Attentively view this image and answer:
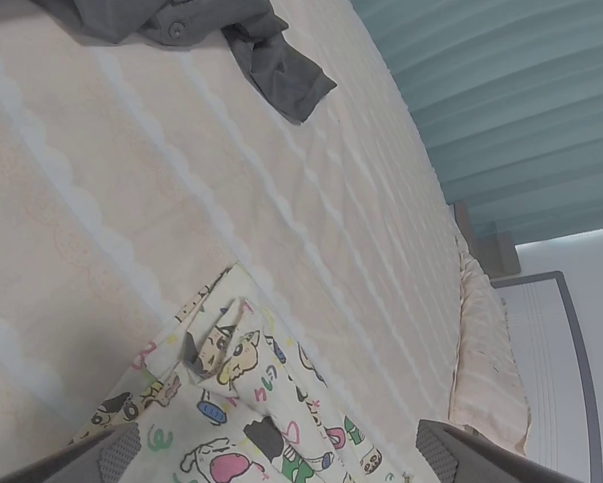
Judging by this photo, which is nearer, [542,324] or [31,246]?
[31,246]

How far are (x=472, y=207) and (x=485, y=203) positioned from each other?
0.07 metres

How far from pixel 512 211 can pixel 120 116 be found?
182.3 centimetres

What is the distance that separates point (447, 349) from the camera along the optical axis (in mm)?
684

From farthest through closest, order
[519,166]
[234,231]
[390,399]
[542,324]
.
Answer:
1. [519,166]
2. [542,324]
3. [390,399]
4. [234,231]

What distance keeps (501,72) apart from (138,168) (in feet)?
5.04

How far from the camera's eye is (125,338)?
5.49 inches

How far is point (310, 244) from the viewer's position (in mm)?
303

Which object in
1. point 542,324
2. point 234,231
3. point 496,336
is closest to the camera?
point 234,231

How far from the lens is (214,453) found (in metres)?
0.15

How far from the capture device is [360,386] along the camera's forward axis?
1.038ft

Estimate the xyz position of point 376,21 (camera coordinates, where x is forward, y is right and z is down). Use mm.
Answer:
(1162, 344, -986)

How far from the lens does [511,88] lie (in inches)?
44.09

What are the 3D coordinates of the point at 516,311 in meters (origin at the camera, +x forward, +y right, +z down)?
(1.164, 0.993, 0.285)

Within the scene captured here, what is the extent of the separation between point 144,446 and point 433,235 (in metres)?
0.85

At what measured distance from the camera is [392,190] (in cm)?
58.2

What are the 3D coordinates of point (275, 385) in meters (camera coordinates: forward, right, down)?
(0.186, -0.017, 0.098)

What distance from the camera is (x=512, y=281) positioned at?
1.32 metres

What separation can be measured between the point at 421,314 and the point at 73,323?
22.66 inches

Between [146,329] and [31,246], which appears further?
[146,329]

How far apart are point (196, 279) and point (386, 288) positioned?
1.060 ft

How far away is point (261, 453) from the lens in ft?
0.56

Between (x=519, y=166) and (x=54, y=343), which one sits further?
(x=519, y=166)
